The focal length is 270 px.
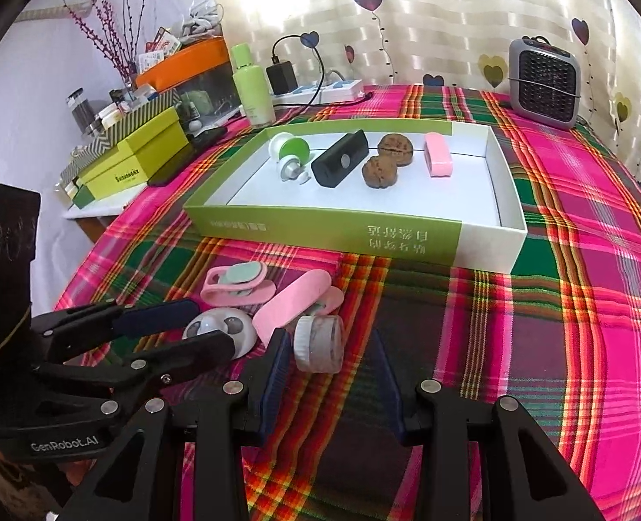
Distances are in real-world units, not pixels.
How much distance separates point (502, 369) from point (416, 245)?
8.1 cm

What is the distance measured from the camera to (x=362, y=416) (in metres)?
0.104

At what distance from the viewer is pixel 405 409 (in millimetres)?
67

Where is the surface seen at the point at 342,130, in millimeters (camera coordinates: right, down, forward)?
(22, -132, 249)

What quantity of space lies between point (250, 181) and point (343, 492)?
271mm

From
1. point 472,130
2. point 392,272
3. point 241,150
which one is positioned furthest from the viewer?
point 241,150

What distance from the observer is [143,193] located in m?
0.367

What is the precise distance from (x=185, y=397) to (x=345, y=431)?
0.094 metres

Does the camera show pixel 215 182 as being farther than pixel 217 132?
No

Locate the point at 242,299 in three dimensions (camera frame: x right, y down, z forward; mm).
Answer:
(-47, 23, 157)

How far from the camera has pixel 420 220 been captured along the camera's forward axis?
127 millimetres

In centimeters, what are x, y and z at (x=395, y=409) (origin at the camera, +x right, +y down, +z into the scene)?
(2.2, 4.5, 7.0)

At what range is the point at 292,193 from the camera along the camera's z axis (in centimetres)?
23.1

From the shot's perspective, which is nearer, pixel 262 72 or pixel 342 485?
pixel 342 485

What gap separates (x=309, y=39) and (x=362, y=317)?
0.637 metres

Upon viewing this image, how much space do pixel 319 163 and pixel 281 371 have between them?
0.168 m

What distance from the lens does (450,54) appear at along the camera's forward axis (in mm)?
370

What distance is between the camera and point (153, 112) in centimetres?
40.5

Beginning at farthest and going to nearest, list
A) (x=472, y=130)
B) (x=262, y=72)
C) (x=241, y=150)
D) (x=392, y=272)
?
(x=262, y=72) > (x=241, y=150) > (x=472, y=130) > (x=392, y=272)

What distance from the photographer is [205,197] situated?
0.716 ft

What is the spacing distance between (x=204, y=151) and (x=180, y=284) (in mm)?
294

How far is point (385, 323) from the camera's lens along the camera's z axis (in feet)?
0.435

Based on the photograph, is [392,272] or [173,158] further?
[173,158]
